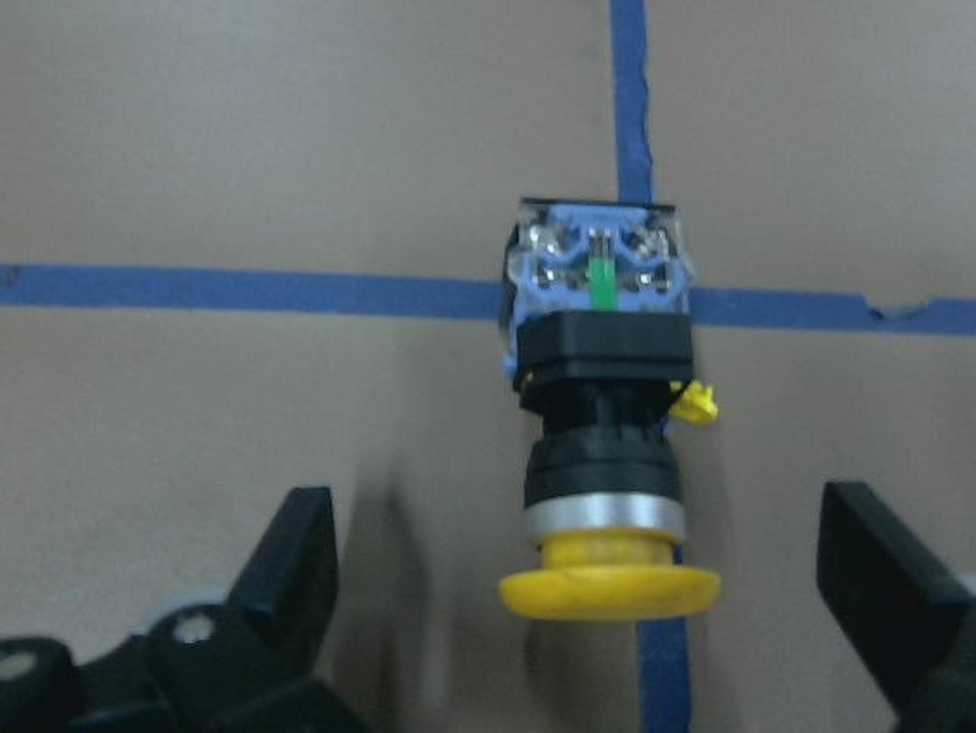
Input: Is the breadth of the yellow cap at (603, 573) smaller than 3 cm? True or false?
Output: True
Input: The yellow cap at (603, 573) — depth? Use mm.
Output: Looks like 127 mm.
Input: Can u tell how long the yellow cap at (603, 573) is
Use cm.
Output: Looks like 3.3 cm.
